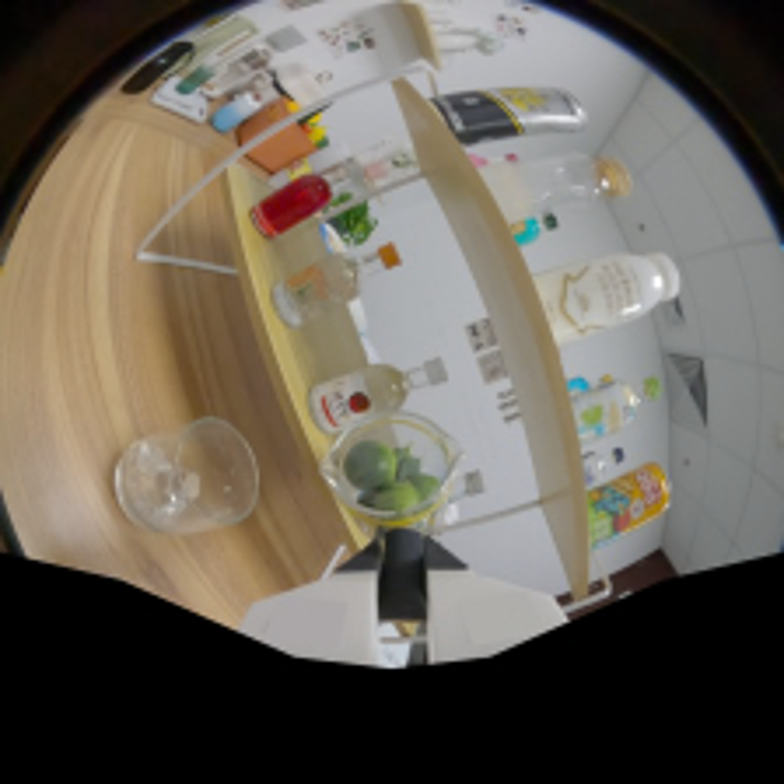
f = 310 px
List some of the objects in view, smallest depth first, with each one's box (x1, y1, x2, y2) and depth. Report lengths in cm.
white bottle: [532, 252, 679, 343]; 15.9 cm
clear glass bottle: [476, 154, 634, 220]; 16.0 cm
clear glass bottle: [570, 378, 662, 444]; 17.7 cm
clear glass cup: [116, 416, 259, 536]; 18.2 cm
wooden shelf: [392, 80, 588, 598]; 19.2 cm
clear glass bottle: [273, 245, 402, 329]; 19.8 cm
red bottle: [252, 175, 332, 238]; 19.8 cm
clear glass bottle: [308, 357, 448, 434]; 20.8 cm
brown box: [238, 98, 315, 175]; 51.5 cm
green plant: [329, 192, 378, 245]; 125.8 cm

